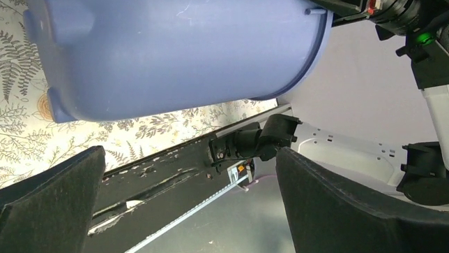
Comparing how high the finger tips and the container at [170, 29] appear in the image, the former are lower.
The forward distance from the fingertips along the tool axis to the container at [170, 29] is 0.124 meters.
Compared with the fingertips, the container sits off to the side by 0.018 meters left.
